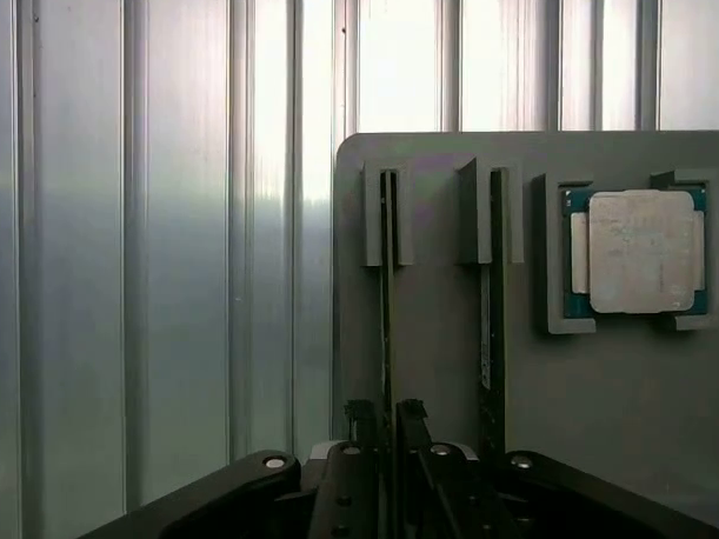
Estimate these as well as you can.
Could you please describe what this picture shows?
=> A black robotic gripper reaches toward one of two thin upright boards held in a grey tray, with a square processor chip in a holder on the right and a ridged metallic surface behind.
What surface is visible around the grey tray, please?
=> The tray is set against a shiny, ridged metallic surface.
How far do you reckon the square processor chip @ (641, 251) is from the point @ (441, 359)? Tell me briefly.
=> 3.2 inches or so.
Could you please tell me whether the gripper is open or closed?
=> Nearly closed, around a thin board.
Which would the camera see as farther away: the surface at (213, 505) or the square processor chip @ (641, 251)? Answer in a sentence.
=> My answer is the square processor chip @ (641, 251).
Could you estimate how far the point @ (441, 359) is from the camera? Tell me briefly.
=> Approximately 6.9 inches.
